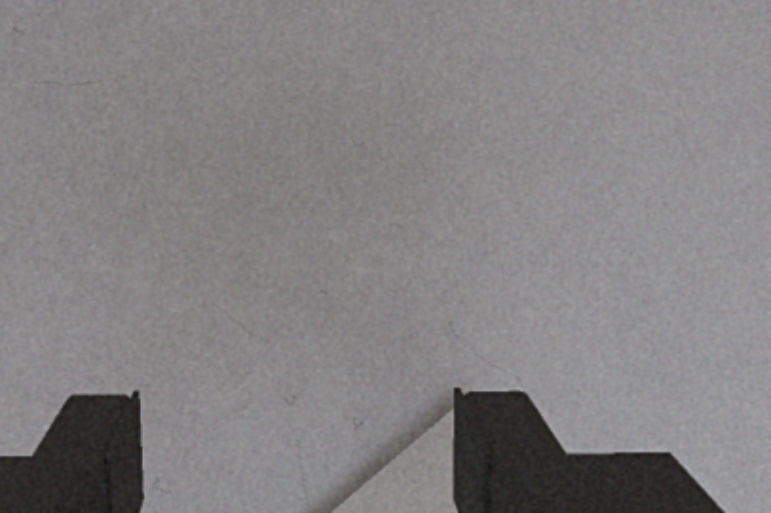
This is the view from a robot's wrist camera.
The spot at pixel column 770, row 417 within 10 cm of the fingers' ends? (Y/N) N.
